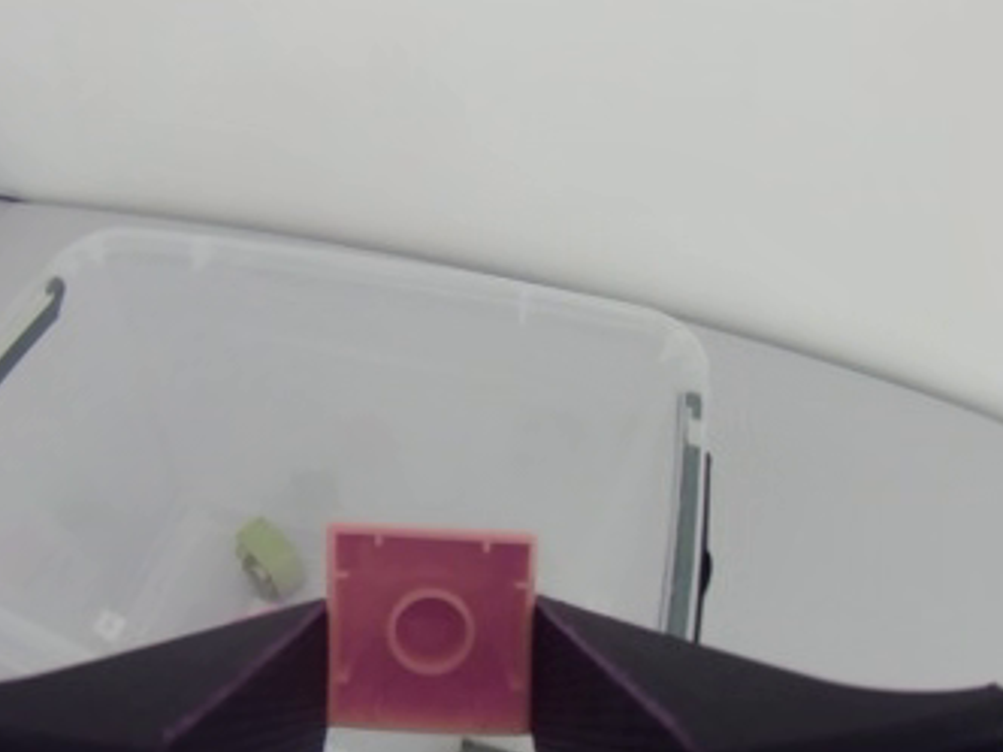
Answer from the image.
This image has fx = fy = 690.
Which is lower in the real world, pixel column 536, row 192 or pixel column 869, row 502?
Pixel column 869, row 502.
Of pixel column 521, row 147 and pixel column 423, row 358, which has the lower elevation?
Pixel column 521, row 147.
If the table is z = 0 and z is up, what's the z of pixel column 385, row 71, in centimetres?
16.2 cm.
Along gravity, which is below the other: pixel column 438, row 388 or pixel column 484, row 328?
Pixel column 438, row 388.
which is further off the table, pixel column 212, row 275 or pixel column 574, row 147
Pixel column 212, row 275.
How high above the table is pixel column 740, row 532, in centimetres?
0.0 cm.
